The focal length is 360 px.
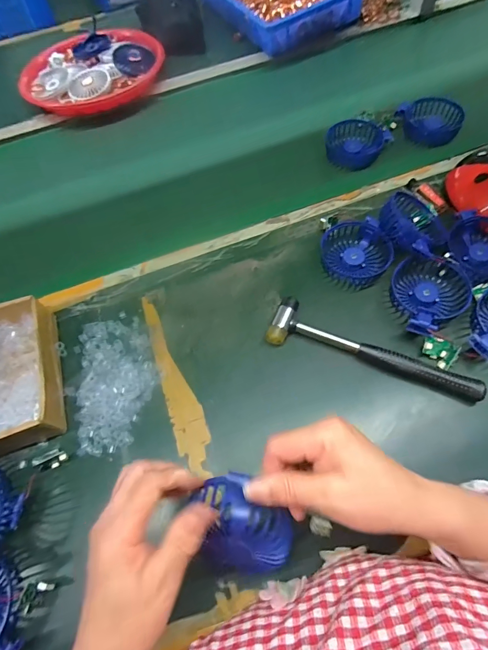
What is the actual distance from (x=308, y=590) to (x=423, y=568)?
8.9cm

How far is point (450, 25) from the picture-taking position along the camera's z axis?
0.86 meters

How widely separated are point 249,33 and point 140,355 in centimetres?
71.1

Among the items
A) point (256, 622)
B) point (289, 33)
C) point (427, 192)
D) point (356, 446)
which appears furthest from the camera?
point (289, 33)

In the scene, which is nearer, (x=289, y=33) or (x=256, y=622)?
(x=256, y=622)

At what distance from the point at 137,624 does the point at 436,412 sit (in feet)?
1.10

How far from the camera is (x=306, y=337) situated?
44.8 cm

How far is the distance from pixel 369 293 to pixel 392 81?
0.73 meters

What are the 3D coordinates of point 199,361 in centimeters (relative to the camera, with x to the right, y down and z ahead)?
(-5.5, 4.5, 45.1)

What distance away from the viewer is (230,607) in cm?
33.1

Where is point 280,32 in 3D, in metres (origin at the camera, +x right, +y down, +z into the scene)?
(0.071, -0.566, 0.703)

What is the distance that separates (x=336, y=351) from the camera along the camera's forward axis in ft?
1.43

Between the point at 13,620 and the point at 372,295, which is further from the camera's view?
the point at 372,295

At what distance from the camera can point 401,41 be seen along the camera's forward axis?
0.83m

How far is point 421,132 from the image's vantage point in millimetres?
594

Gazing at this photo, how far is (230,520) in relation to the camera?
26.7cm

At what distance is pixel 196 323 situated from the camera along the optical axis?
47.1 centimetres

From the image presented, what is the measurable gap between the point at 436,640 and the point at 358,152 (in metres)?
0.60

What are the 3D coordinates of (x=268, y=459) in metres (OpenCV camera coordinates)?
(0.018, 0.098, 0.263)

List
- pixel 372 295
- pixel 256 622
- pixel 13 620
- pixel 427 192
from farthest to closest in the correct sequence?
pixel 427 192 > pixel 372 295 > pixel 13 620 > pixel 256 622

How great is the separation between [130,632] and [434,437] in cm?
32.5

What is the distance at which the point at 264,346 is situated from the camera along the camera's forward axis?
0.46 meters

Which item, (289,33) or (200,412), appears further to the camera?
(289,33)
